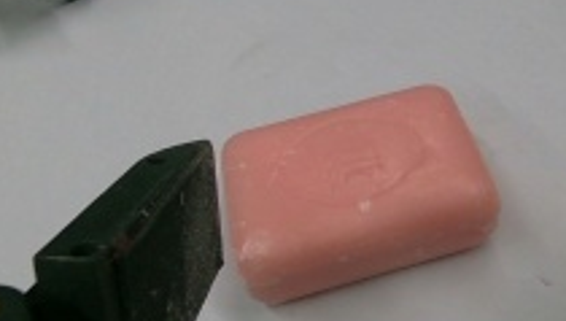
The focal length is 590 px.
What's the range from the camera to the pink soap bar at 357,190 (cm)?
16.5
If I drew a straight line from the pink soap bar at 357,190 to the point at 273,63, how long would it be (cm)?
10.3
What's the camera's distance to the point at 52,103 (cm)?
26.5
